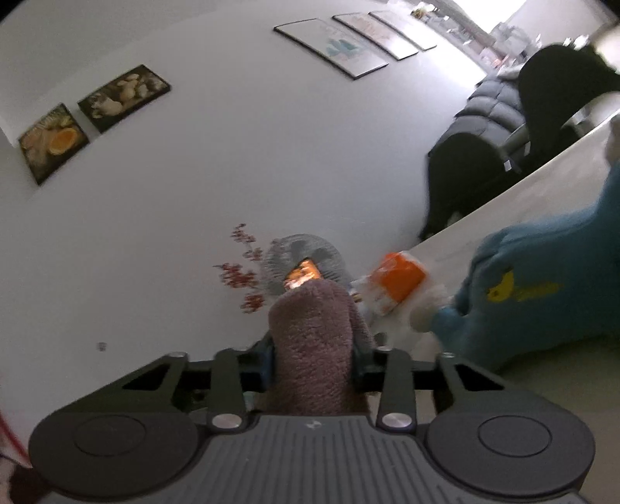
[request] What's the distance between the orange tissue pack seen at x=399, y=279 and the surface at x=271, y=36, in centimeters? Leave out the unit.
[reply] 180.4
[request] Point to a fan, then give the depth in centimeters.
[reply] x=302, y=248, 60.0 cm
